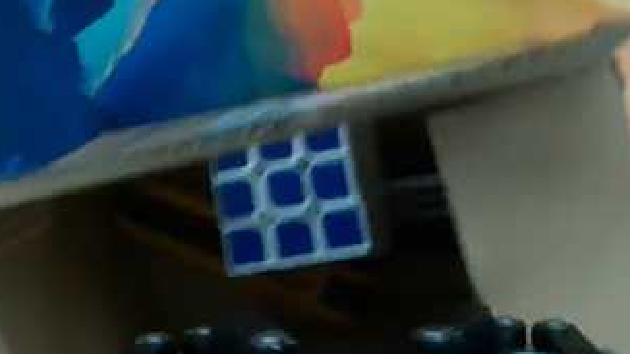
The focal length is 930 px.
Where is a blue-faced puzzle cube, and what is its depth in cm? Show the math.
Location: (297, 187)
Opposite edges: (216, 213), (378, 186)
Span in pixels = sqrt((378 - 216)**2 + (213 - 186)**2) = 164 px
Physical span ~ 6.2 cm
Distance from the camera = focal length * physical span / span in pixels = 930 * 6.2 / 164 = 35.2 cm
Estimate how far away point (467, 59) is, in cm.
41.6
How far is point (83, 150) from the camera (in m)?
0.416
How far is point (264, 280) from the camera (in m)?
0.412
